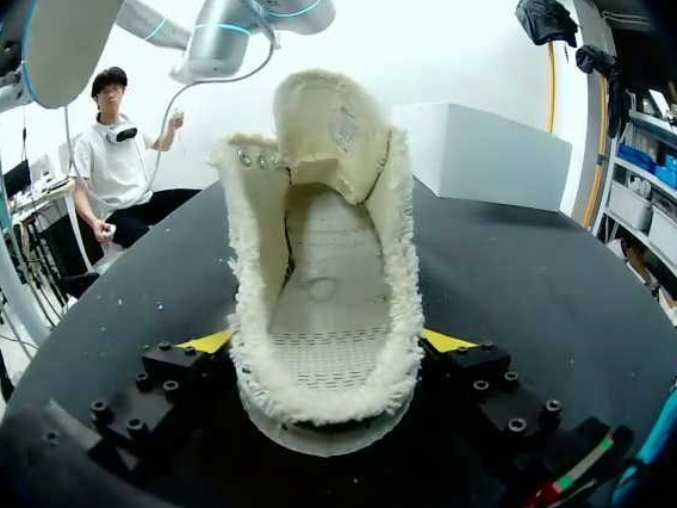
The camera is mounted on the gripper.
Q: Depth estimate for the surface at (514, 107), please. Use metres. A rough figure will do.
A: 1.20 m
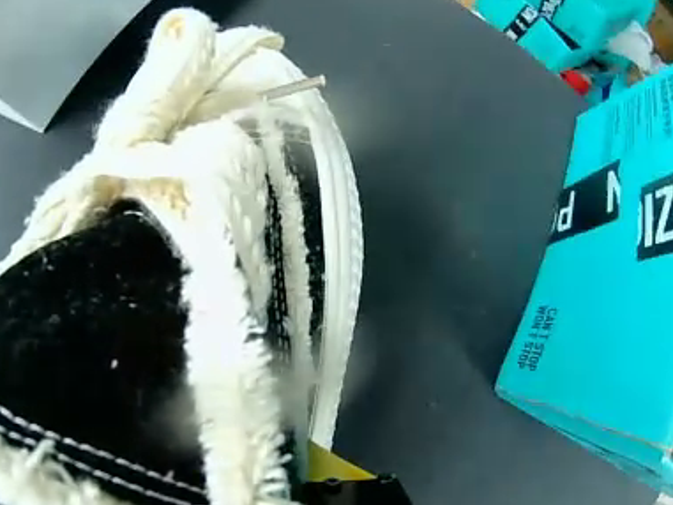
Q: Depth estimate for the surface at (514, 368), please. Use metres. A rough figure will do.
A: 0.23 m
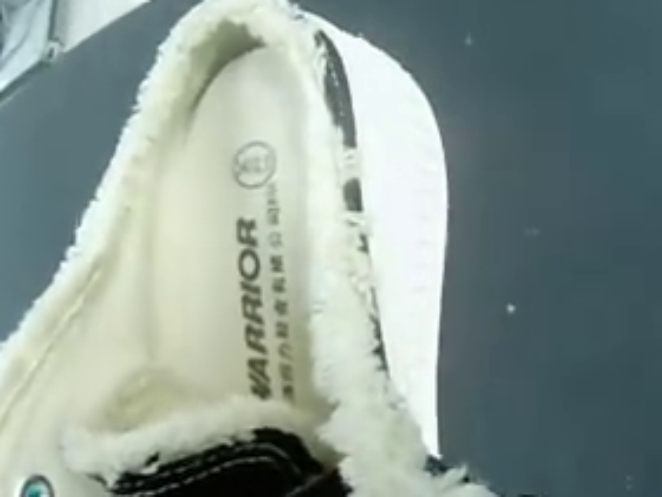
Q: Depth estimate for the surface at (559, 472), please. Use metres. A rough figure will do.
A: 0.25 m
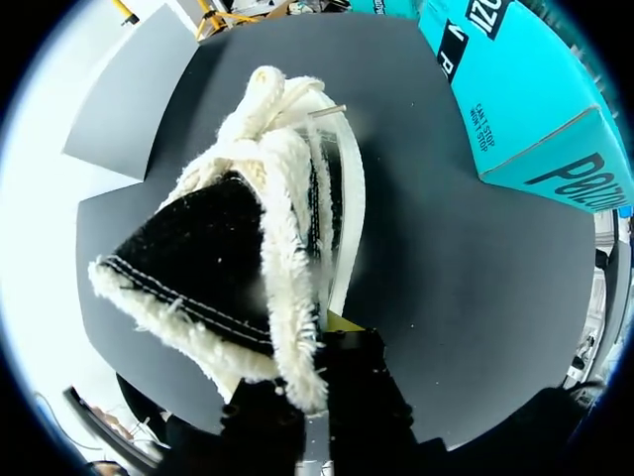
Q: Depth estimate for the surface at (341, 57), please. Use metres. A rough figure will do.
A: 0.18 m
